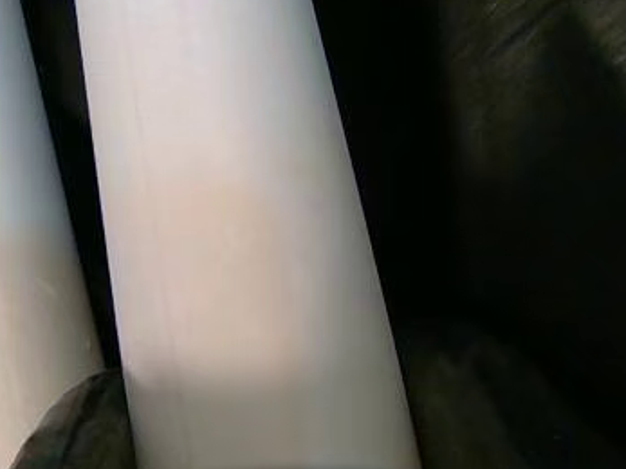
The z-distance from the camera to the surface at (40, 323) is 9.9 cm.
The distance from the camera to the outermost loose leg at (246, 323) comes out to 8.0 cm.
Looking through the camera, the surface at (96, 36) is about 9.7 cm away.
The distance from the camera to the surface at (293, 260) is 8.3 cm.
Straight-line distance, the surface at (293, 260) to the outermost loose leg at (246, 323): 0.9 cm.
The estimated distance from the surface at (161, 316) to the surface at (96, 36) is 4.0 cm.
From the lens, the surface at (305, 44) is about 9.5 cm away.
